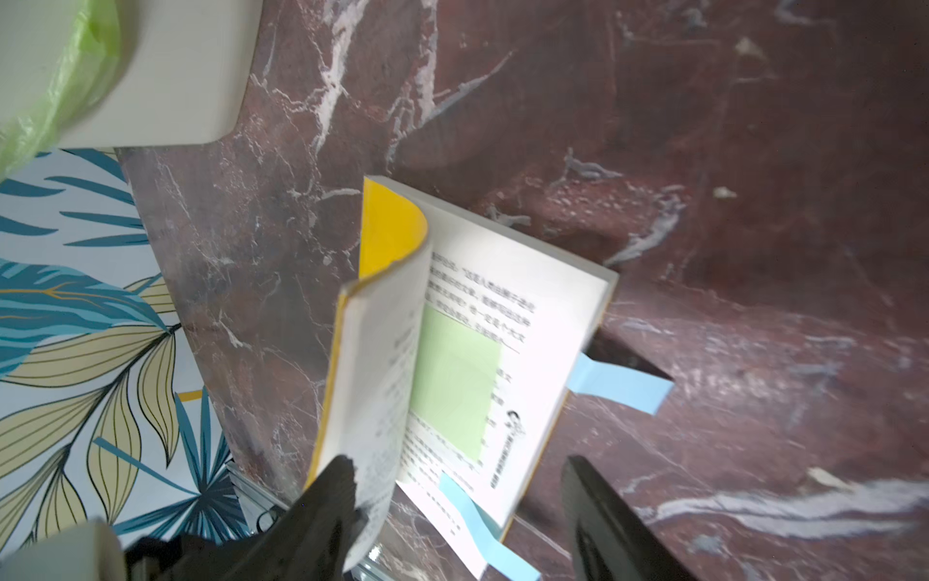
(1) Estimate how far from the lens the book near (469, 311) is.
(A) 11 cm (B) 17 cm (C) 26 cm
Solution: (B)
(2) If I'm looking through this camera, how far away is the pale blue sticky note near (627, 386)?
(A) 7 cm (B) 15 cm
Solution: (B)
